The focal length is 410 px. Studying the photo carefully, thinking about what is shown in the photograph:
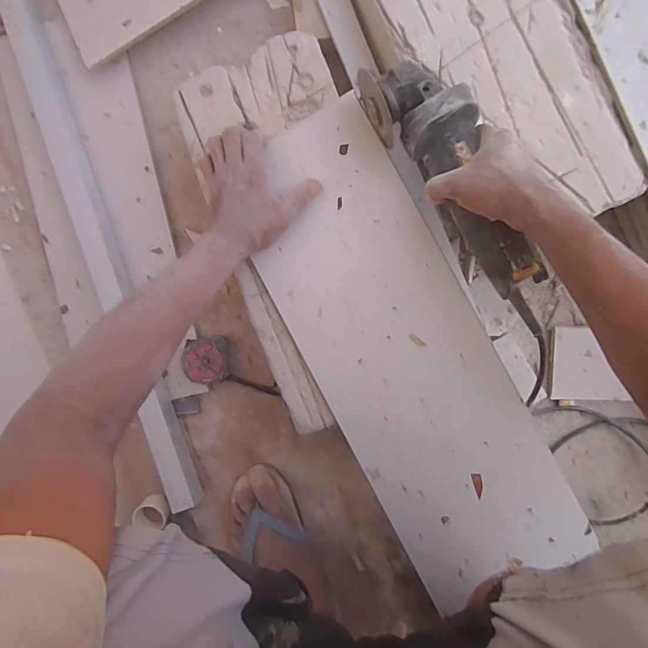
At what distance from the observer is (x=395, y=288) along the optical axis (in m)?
0.474

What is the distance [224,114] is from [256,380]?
357mm

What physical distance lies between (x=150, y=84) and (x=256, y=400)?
1.618ft

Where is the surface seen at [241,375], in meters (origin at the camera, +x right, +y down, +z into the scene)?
(-0.121, 0.076, 0.602)

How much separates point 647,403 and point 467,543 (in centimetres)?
25.5

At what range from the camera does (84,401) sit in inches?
10.93

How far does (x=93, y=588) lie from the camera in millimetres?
199

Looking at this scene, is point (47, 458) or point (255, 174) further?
point (255, 174)

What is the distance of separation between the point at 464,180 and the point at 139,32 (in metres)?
0.527

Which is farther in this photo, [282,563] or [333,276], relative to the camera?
[282,563]

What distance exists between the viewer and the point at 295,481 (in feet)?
1.977

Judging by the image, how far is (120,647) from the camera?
0.218 m

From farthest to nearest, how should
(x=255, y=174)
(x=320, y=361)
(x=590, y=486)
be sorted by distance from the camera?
(x=590, y=486) > (x=320, y=361) > (x=255, y=174)

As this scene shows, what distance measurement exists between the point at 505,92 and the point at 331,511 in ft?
1.941

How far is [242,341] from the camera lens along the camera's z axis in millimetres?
608

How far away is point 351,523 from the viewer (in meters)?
0.596

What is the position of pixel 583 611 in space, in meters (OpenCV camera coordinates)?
(0.143, 0.159, 0.225)

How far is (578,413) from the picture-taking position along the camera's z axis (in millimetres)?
560

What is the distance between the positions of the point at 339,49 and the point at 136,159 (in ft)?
1.072

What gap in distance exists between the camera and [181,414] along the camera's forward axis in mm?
609

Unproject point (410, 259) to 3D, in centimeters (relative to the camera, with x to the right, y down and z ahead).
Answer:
(10.0, -7.5, 47.2)

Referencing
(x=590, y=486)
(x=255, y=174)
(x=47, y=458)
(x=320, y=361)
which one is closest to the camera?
(x=47, y=458)

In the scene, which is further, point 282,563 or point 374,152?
point 282,563
